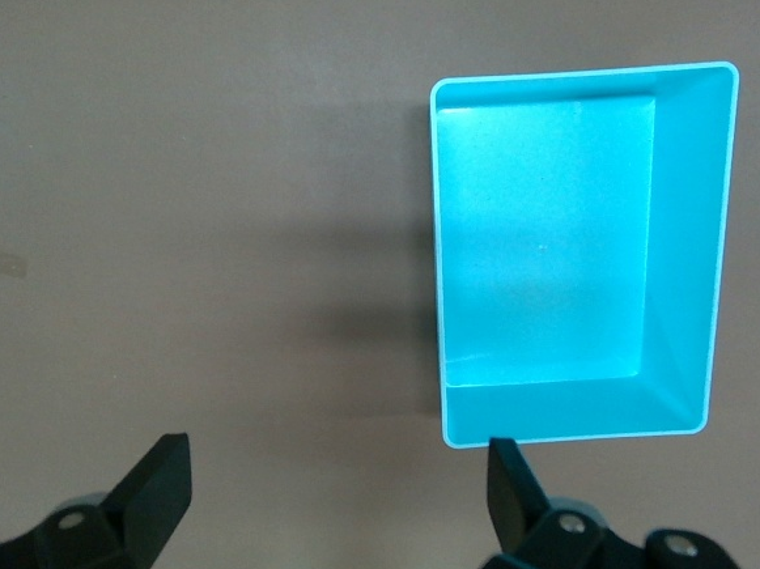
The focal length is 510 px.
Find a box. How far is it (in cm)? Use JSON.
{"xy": [688, 264], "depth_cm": 45.8}
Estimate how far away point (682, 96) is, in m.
0.45
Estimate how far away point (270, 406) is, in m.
0.56
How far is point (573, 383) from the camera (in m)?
0.55
